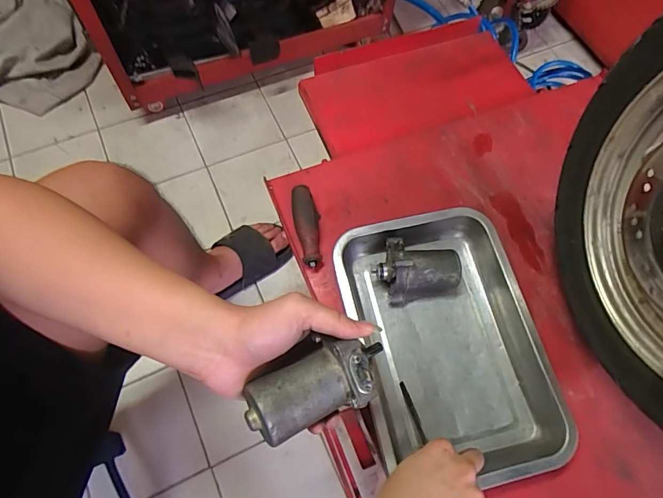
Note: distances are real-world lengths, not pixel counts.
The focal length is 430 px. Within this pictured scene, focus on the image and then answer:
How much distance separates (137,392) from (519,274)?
69.9 cm

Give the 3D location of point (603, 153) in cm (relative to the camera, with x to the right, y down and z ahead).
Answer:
(31.0, -10.9, 48.5)

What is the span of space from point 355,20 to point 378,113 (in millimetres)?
548

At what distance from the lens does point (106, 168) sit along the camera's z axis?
42.2cm

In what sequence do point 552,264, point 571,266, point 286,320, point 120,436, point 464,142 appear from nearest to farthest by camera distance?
point 286,320
point 571,266
point 552,264
point 464,142
point 120,436

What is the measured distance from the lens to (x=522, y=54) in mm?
1237

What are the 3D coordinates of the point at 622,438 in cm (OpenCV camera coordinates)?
(34.1, 22.2, 50.0)

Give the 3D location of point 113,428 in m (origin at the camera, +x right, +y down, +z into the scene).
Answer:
(-0.395, 0.326, 0.774)

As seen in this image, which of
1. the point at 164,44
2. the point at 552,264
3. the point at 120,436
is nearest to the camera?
the point at 552,264

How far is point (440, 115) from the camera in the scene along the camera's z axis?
67.3 cm

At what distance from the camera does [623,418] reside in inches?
20.05

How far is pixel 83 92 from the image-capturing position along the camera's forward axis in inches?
41.81

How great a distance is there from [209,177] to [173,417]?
0.53 m

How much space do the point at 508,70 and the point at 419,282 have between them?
460 mm

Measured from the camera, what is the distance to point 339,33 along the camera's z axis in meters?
1.09

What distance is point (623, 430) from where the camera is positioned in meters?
0.50

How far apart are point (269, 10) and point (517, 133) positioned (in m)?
0.73

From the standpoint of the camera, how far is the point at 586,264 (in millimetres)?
512

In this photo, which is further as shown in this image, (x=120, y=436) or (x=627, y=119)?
(x=120, y=436)

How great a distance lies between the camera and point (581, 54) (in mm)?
1207

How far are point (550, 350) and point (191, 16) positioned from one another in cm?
103.5

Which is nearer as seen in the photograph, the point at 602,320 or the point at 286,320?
the point at 286,320

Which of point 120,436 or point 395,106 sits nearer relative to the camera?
point 395,106
